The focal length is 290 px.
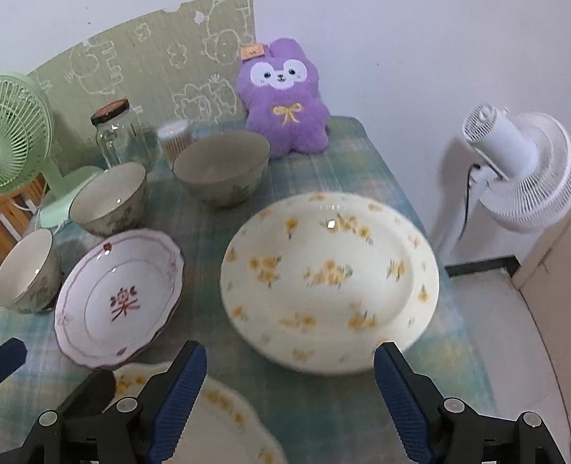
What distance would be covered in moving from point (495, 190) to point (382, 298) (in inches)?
18.03

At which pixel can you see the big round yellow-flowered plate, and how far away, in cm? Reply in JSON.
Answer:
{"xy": [330, 278], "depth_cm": 28.5}

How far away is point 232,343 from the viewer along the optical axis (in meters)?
0.249

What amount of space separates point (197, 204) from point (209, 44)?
12.15 inches

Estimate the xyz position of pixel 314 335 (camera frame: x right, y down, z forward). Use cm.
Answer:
(2.4, 8.4, 22.6)

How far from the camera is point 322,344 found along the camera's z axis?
0.212m

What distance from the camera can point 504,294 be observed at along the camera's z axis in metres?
1.003

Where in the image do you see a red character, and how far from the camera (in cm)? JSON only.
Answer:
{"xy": [121, 297], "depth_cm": 28.9}

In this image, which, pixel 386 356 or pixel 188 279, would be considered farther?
pixel 188 279

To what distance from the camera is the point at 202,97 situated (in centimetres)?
51.3

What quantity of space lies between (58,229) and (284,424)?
1.573ft

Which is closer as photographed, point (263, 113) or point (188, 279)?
point (188, 279)

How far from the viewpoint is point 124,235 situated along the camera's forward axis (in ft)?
1.058

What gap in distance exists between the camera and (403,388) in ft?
0.250

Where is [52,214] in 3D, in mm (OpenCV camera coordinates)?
(-434, -50, 419)

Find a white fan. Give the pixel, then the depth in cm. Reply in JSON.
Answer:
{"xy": [524, 169], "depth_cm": 42.7}

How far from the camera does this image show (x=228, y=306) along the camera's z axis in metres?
0.242

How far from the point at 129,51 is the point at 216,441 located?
60.6 cm

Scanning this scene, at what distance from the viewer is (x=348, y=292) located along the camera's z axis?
272mm

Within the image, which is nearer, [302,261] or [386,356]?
[386,356]
